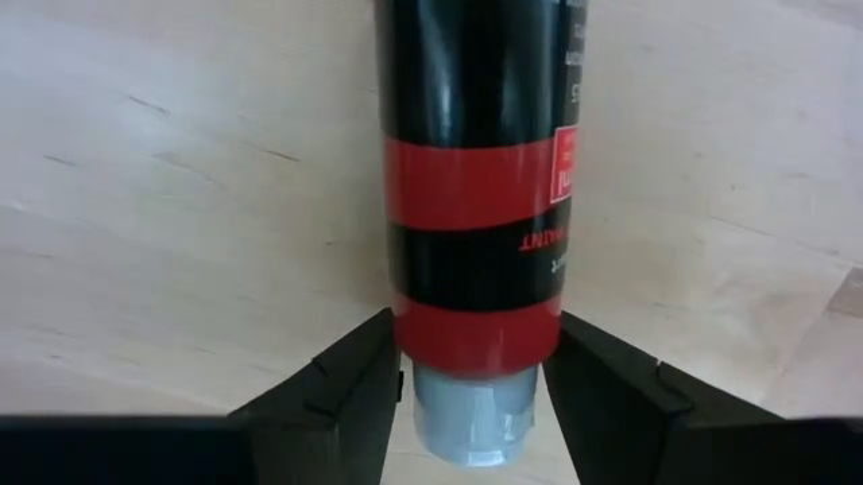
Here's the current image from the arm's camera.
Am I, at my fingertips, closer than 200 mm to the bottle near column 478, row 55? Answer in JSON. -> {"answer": true}
